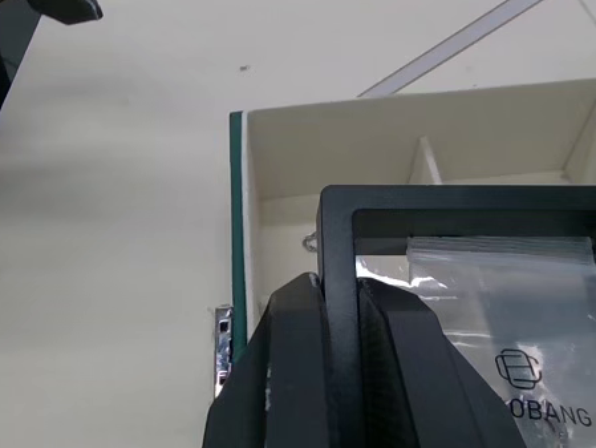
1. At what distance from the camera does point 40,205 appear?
around 277 mm
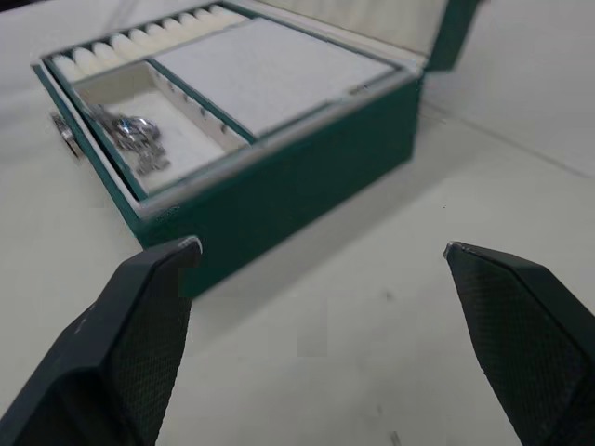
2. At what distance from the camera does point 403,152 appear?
around 233 mm
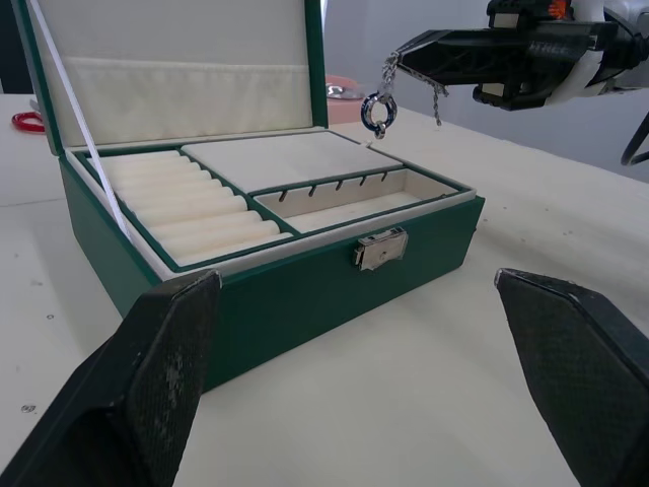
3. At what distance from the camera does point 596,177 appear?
around 617 mm
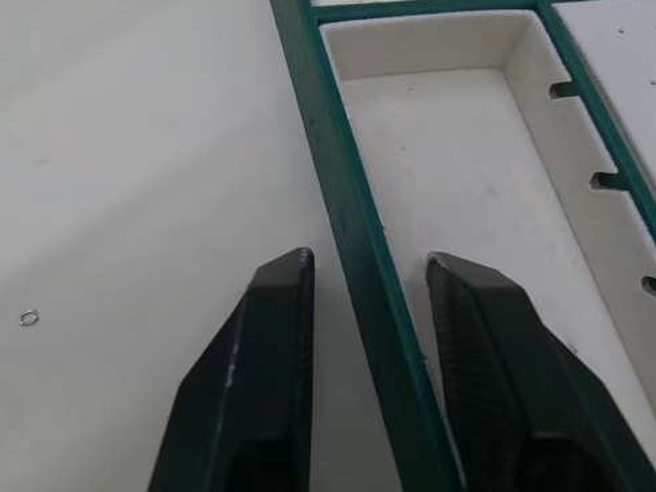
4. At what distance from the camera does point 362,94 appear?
around 120 mm
